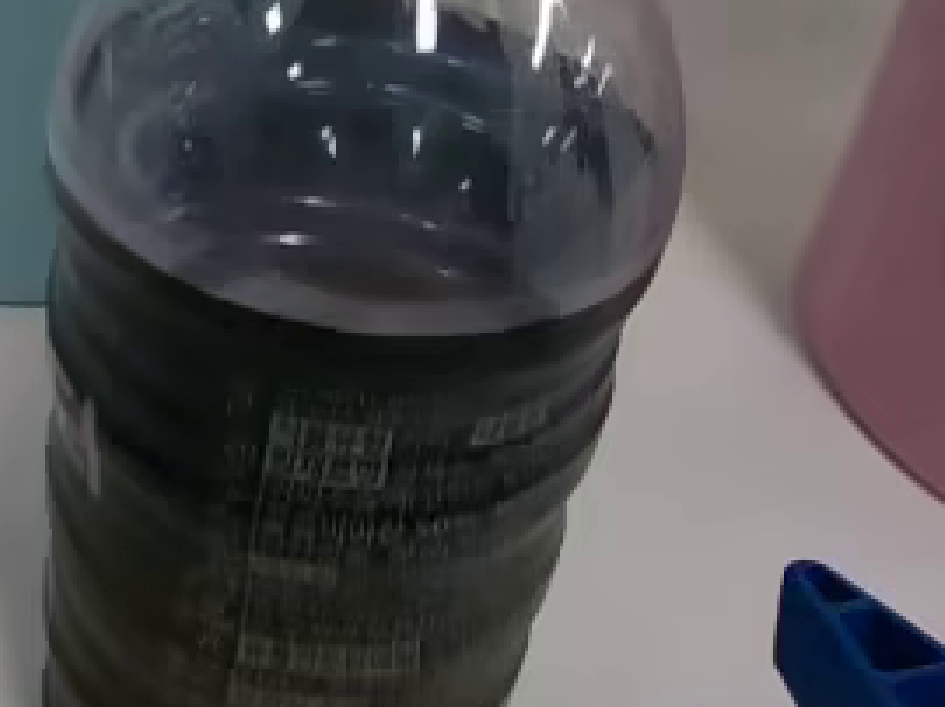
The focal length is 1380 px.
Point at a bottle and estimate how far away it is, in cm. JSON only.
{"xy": [358, 215], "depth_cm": 12.5}
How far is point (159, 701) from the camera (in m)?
0.17
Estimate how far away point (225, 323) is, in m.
0.13
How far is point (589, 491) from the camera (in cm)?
27.7
